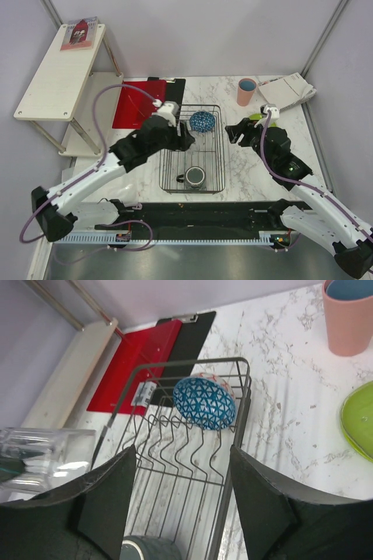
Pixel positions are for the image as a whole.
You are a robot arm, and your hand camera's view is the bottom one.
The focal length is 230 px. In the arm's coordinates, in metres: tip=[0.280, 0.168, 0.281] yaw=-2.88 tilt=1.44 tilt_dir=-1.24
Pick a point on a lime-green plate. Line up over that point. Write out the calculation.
Lime-green plate: pixel (361, 420)
Spot straight below the gripper: (262, 514)
Error right in the picture: about 0.169 m
Error up in the picture: about 0.116 m
Picture right, in the arm's axes = (cos(yaw), sin(yaw)) = (cos(-2.88), sin(-2.88)) = (-0.966, -0.259)
Picture up, in the arm's axes = (-sin(yaw), cos(yaw)) = (0.259, -0.966)
Move = error right * picture right + error up * picture up = 0.169 * (-0.966, -0.259) + 0.116 * (0.259, -0.966) = (-0.133, -0.156) m
Goal = tip + move = (0.280, 0.168) + (-0.133, -0.156) = (0.147, 0.012) m
Length of the move = sqrt((-0.133)^2 + (-0.156)^2) = 0.205 m
Lined up before the move (within 0.02 m)? 0.205 >= 0.02, so no
